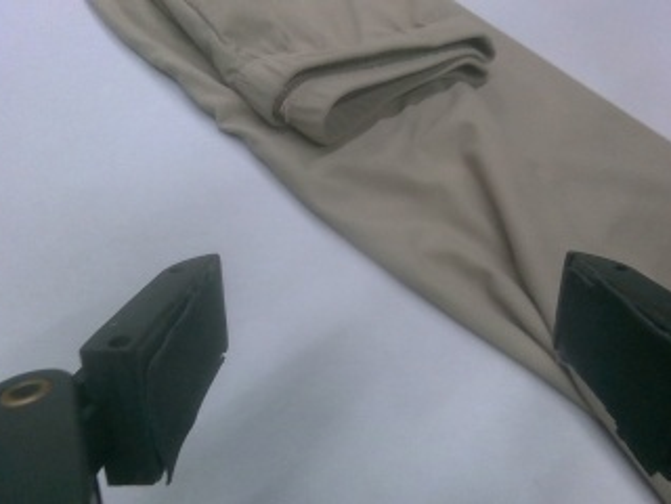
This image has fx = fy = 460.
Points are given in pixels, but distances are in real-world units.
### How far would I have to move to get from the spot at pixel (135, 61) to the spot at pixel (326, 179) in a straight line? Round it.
11 centimeters

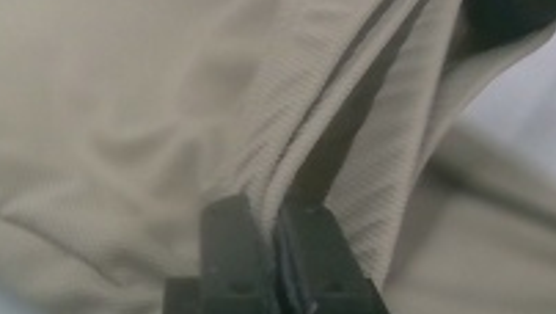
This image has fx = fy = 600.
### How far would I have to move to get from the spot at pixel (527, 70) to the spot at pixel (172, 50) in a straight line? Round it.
13 centimeters

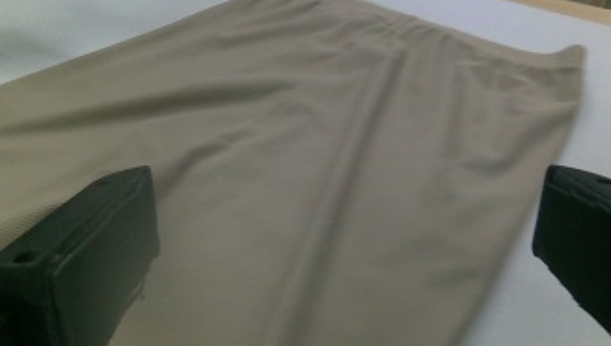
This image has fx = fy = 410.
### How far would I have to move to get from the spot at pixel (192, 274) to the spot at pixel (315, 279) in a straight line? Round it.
5 centimeters

